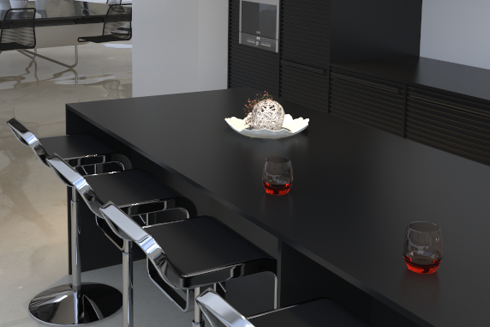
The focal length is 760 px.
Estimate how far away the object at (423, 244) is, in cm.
183.0
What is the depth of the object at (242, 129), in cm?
317.5
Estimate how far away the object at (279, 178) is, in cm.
238.1
